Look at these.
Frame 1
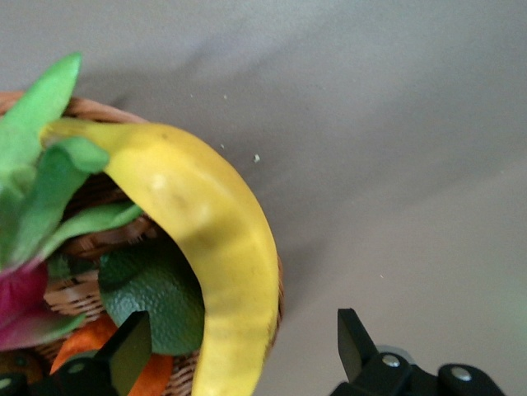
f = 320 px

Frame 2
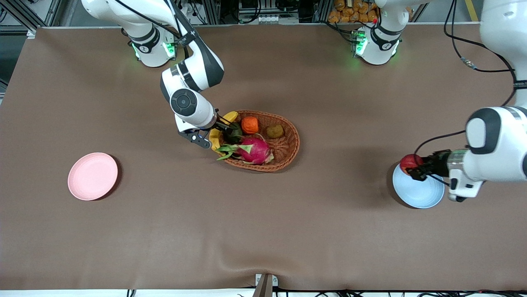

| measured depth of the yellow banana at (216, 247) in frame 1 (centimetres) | 12.0 |
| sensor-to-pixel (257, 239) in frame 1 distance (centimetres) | 12.6 |
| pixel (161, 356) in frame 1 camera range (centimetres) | 20.7 |
